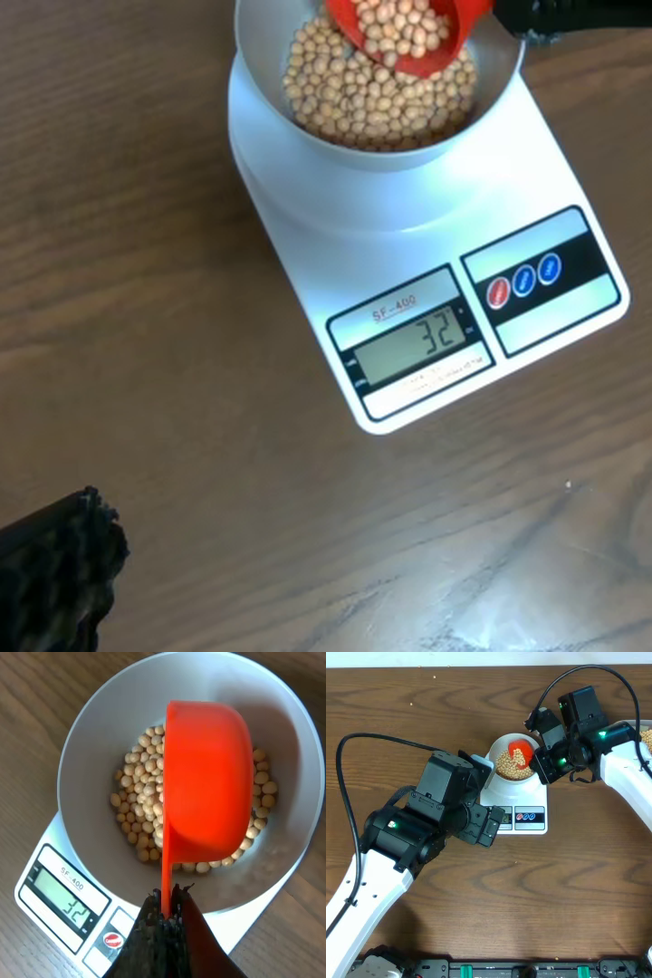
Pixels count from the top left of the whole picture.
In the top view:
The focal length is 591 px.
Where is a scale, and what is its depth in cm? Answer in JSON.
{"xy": [341, 216], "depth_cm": 27.6}
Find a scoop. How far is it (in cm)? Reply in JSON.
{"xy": [399, 32], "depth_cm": 24.2}
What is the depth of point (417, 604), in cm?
28.8
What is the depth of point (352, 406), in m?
0.284
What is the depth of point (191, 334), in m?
0.302
